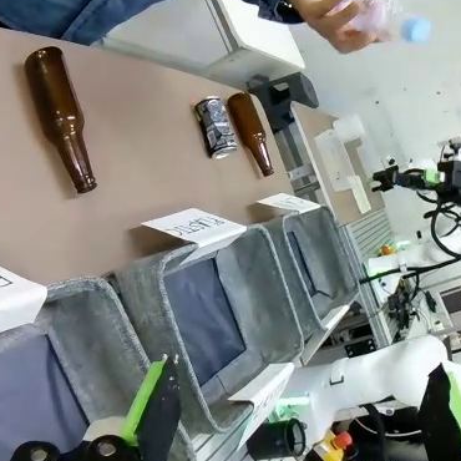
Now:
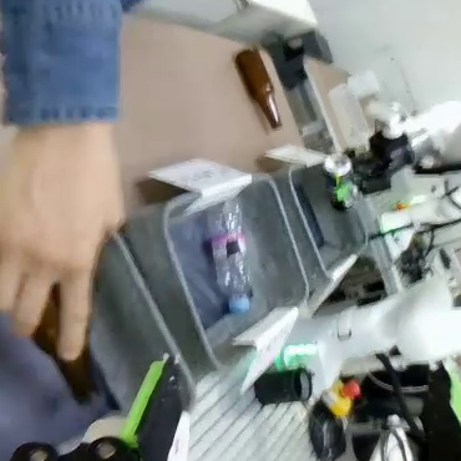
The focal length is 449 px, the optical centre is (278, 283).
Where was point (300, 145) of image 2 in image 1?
[292, 192]
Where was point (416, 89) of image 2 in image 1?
[401, 132]
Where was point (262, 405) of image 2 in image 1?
[254, 459]
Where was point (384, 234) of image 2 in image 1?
[371, 279]
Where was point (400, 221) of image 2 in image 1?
[387, 265]
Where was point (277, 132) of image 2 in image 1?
[268, 179]
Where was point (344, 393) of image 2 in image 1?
[336, 444]
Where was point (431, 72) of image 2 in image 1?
[416, 116]
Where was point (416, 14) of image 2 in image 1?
[401, 57]
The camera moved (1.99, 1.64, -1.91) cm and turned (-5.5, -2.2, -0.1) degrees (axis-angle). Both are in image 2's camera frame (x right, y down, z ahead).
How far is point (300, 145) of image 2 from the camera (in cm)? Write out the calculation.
Same point in image 1: (292, 192)
Lens distortion: too large to triangulate
Estimated depth: about 119.0 cm
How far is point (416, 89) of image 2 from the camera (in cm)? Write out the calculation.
Same point in image 1: (401, 132)
Lens distortion: too large to triangulate
Estimated depth: about 374.1 cm
